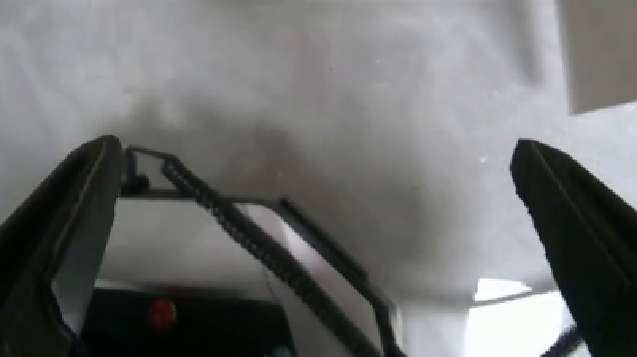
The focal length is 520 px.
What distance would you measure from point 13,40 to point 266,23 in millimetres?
429

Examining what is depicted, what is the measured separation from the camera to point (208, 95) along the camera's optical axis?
765 millimetres

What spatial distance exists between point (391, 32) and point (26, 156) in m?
0.623

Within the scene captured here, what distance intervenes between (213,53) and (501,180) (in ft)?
1.450

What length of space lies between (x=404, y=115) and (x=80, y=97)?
0.509 m

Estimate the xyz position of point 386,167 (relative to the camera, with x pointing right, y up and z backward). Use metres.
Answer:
(0.092, 0.016, -0.721)

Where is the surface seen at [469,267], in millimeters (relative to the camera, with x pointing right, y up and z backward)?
(200, -118, -713)

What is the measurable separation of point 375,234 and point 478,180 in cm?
15.5

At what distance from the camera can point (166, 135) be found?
78.0 centimetres

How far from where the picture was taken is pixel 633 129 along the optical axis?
2.193 feet

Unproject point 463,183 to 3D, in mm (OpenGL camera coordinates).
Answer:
(191, -6, -707)

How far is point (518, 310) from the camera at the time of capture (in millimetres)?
703

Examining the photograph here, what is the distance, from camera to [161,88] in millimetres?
780

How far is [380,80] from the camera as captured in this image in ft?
2.356

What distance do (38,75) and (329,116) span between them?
48.5cm

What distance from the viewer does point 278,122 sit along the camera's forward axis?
74.5cm

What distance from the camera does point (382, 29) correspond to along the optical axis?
2.356 feet

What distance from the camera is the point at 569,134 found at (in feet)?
2.233
